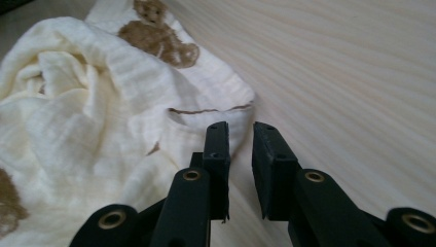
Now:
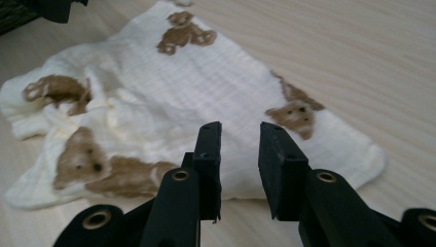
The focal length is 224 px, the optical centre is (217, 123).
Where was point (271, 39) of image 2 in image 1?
[314, 13]
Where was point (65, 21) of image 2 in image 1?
moved
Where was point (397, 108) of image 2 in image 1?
out of view
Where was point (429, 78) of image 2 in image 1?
out of view
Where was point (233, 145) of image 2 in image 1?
hidden
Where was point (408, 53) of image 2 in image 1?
out of view
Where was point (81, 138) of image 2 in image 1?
moved
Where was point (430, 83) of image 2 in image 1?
out of view
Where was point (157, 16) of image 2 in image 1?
out of view
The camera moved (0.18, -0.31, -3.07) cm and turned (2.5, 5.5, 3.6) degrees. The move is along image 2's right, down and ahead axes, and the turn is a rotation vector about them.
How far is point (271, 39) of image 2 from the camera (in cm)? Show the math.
Match in image 1: (314, 13)
Lens distortion: small
Corrected for the turn = (314, 13) rotated by (-2.5, -5.5, -3.6) degrees = (281, 23)
Shift in y = 23 - 39 = -16 px
Pixels from centre = 23 - 123 = -100 px
Depth = (focal length * move down - pixels from centre * move ahead) / shift = (224 * (-0.31) - (-100) * (-3.07)) / (-16) = (-69.44 - 307) / (-16) = -376.44 / (-16) = 23.5 cm
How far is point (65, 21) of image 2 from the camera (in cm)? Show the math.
Match in image 1: it moved, so can't triangulate
Depth ~ 17.5 cm
